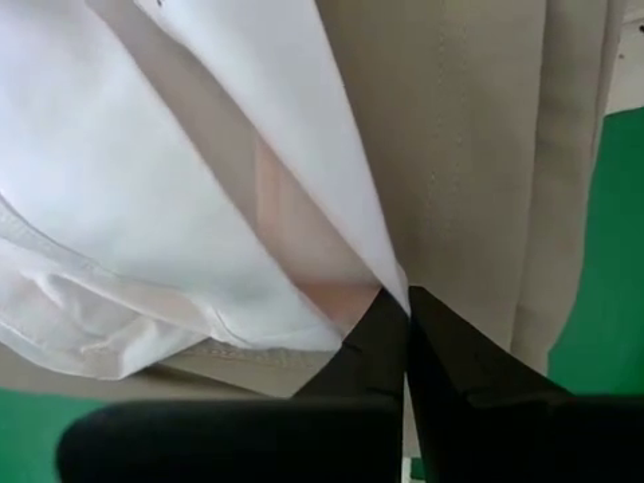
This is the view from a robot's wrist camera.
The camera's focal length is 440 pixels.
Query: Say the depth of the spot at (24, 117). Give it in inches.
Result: 5.3 inches
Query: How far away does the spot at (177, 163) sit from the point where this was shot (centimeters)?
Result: 12.8 centimeters
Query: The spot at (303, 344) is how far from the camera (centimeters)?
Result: 13.5 centimeters
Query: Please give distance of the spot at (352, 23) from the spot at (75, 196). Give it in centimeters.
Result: 9.5 centimeters
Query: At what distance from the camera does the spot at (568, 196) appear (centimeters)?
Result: 12.0 centimeters
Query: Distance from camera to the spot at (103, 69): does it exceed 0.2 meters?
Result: No
